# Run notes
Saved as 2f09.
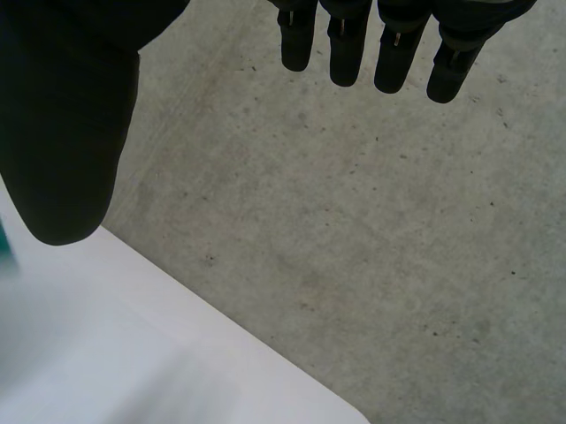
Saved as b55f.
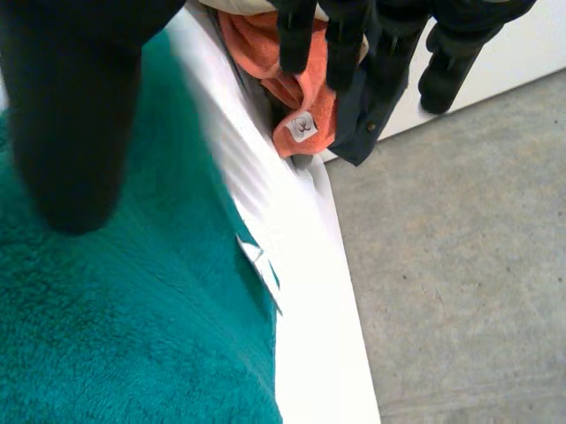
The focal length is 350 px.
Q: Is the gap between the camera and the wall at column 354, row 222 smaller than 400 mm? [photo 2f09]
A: Nope
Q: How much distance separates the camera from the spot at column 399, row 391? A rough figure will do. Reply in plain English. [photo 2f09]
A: Depth: 664 mm.
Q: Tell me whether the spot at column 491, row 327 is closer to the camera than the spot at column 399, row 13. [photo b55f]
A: Nope
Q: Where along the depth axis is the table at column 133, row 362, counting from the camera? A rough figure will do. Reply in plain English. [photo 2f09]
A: It's roughly 421 mm from the lens.
